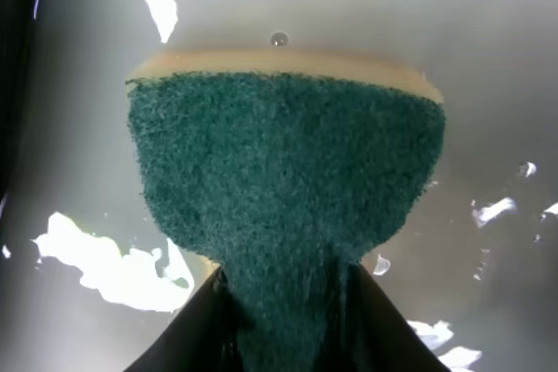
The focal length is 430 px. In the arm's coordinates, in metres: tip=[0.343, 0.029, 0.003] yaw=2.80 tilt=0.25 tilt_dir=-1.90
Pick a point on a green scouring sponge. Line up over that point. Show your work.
Green scouring sponge: pixel (289, 136)
Going straight down, the gripper lands at: (287, 287)
Error right in the image: about 0.000 m
Error up in the image: about 0.038 m
Image right, in the arm's axes = (cos(yaw), sin(yaw)) = (cos(2.80), sin(2.80)) = (-0.942, 0.335)
Image up, in the arm's axes = (-sin(yaw), cos(yaw)) = (-0.335, -0.942)
Move = error right * image right + error up * image up = 0.000 * (-0.942, 0.335) + 0.038 * (-0.335, -0.942) = (-0.013, -0.036) m
Target = tip + move = (0.343, 0.029) + (-0.013, -0.036) = (0.330, -0.007) m
Length of the move = sqrt((-0.013)^2 + (-0.036)^2) = 0.038 m
Lined up to begin with (within 0.02 m)? 0.038 >= 0.02, so no
